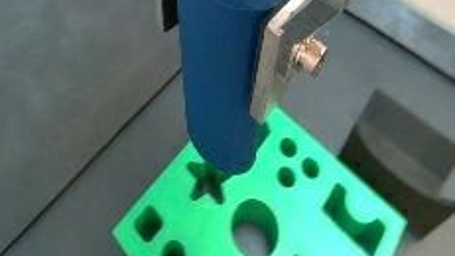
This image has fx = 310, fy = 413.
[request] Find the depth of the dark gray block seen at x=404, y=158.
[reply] The camera is 0.365 metres from the dark gray block seen at x=404, y=158.
